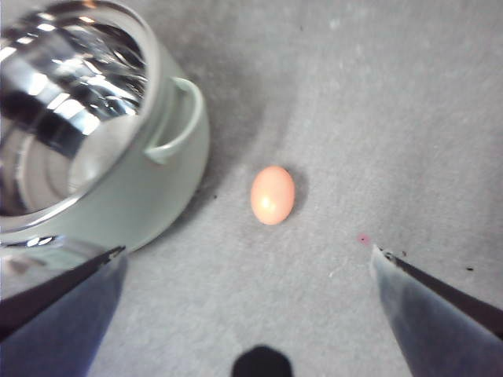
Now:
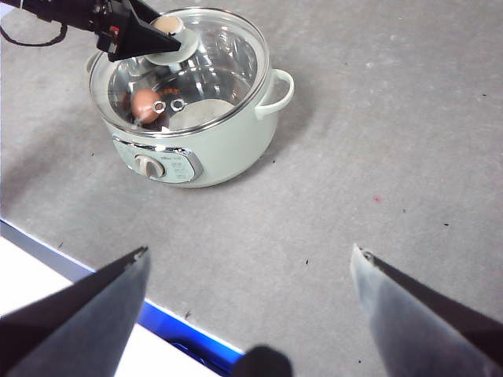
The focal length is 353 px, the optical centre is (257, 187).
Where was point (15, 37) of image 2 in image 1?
out of view
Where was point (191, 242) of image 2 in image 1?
[114, 338]
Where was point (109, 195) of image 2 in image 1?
[10, 278]
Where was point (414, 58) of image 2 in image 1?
[397, 1]
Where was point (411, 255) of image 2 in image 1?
hidden
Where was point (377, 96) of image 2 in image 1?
[349, 72]
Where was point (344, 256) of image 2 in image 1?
[324, 338]
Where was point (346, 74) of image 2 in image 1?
[302, 44]
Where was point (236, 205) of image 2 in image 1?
[169, 272]
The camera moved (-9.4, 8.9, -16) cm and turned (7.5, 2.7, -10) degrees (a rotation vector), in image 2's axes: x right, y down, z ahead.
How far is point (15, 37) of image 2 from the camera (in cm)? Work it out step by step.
In image 1: out of view, so can't triangulate
Depth ≈ 76.8 cm
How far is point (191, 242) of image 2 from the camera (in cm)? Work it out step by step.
In image 1: (114, 338)
Lens distortion: small
With the camera's turn undone = (114, 338) rotated by (-7.5, -2.7, 10) degrees = (54, 368)
Parallax in x = 54 − 191 = -137 px
Pixels from centre = 54 − 257 = -203 px
Depth = (focal length × move right − pixels from centre × move ahead) / parallax = (353 × (-9.4) − (-203) × (-16)) / (-137) = (-3318.2 − 3248) / (-137) = -6566.2 / (-137) = 47.9 cm
